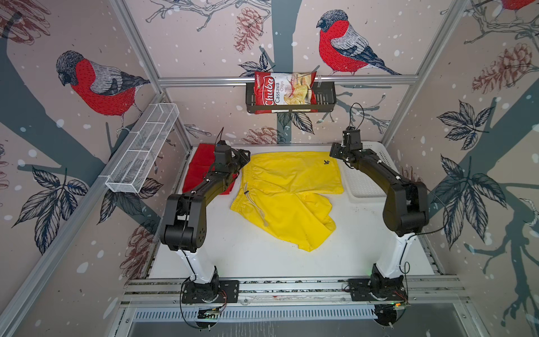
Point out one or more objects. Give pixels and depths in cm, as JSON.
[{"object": "horizontal aluminium frame bar", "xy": [364, 79], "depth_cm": 96.0}, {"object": "red cassava chips bag", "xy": [271, 89], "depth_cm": 90.7}]
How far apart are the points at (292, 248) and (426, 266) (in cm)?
53.1
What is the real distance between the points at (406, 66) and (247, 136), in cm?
88.5
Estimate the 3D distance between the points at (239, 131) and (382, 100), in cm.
80.6
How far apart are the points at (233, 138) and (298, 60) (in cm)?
58.4
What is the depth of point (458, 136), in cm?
75.6
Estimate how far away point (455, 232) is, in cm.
78.1
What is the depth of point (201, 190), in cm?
57.8
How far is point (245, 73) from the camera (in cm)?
97.0
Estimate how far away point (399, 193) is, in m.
0.52
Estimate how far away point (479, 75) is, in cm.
67.5
